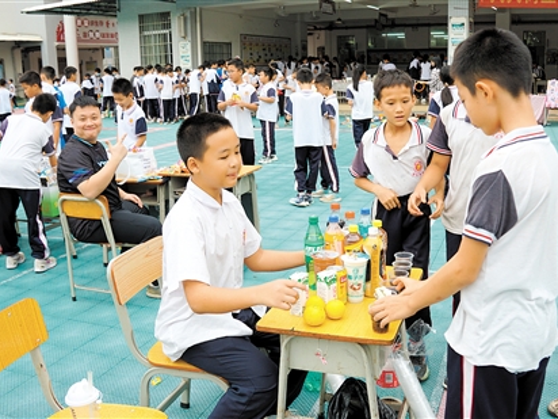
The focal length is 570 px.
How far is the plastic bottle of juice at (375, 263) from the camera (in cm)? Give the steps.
Endpoints: (373, 222), (373, 294)
Real size: about 28.7 cm
Size in pixels = 294 - 222 = 72 px
Depth = focal length * real size / size in pixels = 570 * 28.7 / 72 = 227.2 cm
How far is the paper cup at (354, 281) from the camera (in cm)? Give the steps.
Endpoints: (353, 253), (360, 301)
Real size: about 18.6 cm
Size in pixels = sqrt((360 - 353)^2 + (301 - 253)^2) = 49 px
Depth = focal length * real size / size in pixels = 570 * 18.6 / 49 = 216.4 cm
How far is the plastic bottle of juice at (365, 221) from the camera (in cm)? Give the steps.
Endpoints: (367, 207), (362, 237)
Real size: about 13.2 cm
Size in pixels = sqrt((367 - 362)^2 + (237 - 207)^2) = 30 px
Depth = focal length * real size / size in pixels = 570 * 13.2 / 30 = 250.8 cm
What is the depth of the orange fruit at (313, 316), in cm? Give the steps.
Endpoints: (302, 316), (326, 316)
Real size: about 8.1 cm
Size in pixels = 326 - 302 = 24 px
Depth = focal length * real size / size in pixels = 570 * 8.1 / 24 = 192.4 cm
